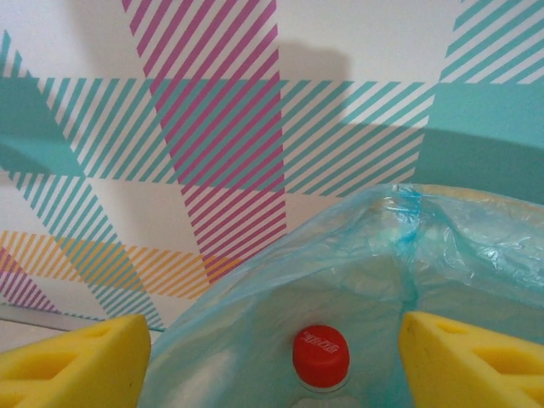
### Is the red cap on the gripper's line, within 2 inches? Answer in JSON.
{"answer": false}

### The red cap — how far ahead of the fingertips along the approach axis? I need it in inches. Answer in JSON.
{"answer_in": 2.3}

